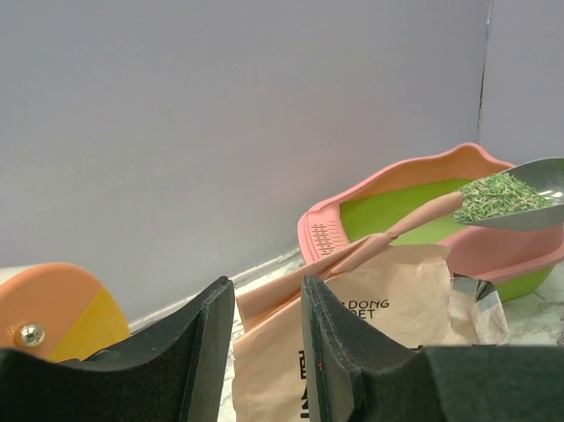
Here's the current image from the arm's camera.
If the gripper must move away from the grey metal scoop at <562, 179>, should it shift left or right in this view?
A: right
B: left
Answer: B
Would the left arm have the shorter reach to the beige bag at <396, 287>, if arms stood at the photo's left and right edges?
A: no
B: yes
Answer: A
